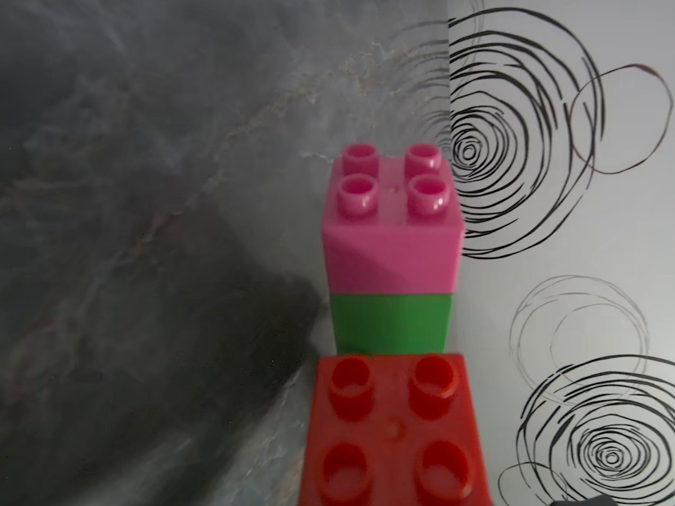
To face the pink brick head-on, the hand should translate 0.1 cm to the right and 5.9 cm up.
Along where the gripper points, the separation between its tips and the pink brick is 1.0 cm.
